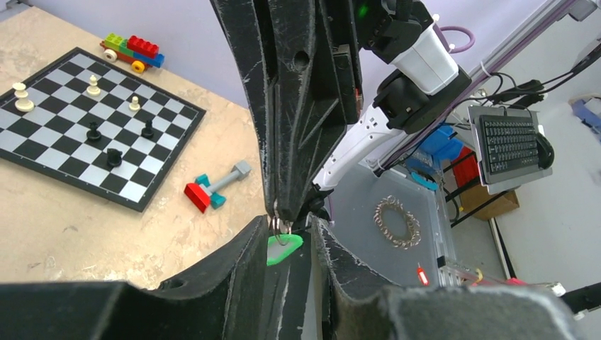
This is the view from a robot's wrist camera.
Check whether the green key tag at (x=278, y=251) sits less than 1 cm away from the jaw tips. (Y/N) N
